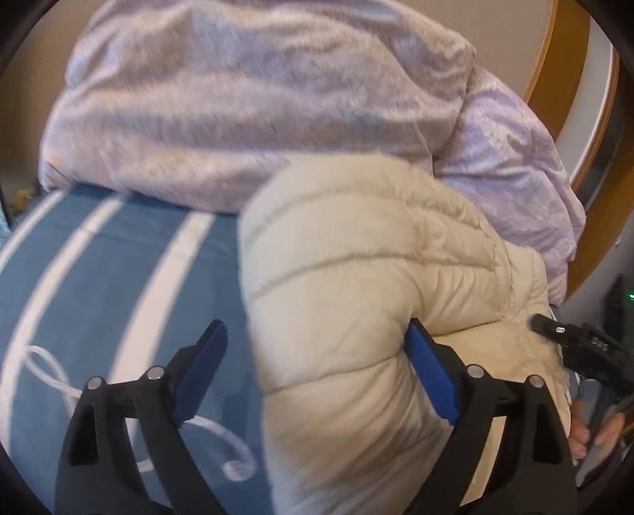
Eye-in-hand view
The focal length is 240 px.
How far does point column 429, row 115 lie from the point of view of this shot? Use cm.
24.0cm
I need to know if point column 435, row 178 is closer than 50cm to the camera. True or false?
True
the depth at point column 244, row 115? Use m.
0.219m
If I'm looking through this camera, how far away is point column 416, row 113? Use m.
0.234m
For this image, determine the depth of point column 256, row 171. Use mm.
244mm
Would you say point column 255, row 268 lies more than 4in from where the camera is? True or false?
True
